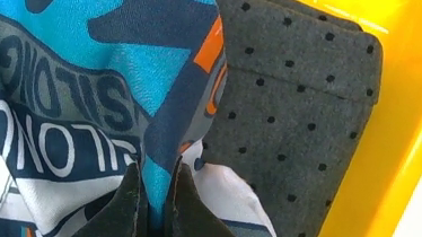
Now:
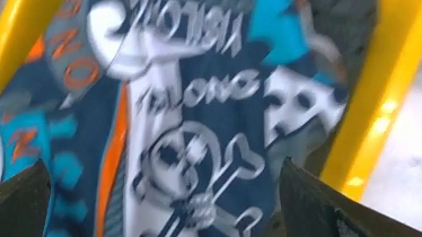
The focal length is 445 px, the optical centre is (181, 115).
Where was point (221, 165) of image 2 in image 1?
out of view
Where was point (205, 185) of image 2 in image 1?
out of view
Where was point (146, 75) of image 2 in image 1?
hidden
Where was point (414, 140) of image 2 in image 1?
[406, 223]
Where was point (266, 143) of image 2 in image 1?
out of view
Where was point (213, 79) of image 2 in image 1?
hidden
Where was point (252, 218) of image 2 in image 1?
out of view
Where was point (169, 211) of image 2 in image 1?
out of view
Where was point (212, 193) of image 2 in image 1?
out of view
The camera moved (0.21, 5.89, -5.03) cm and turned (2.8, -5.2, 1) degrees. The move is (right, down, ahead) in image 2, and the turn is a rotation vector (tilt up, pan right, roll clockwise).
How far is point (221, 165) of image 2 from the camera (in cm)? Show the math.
Same point in image 1: out of view, so can't triangulate
Estimated depth: about 24.5 cm
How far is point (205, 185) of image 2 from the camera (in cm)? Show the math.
Same point in image 1: out of view, so can't triangulate
Estimated depth: about 24.5 cm
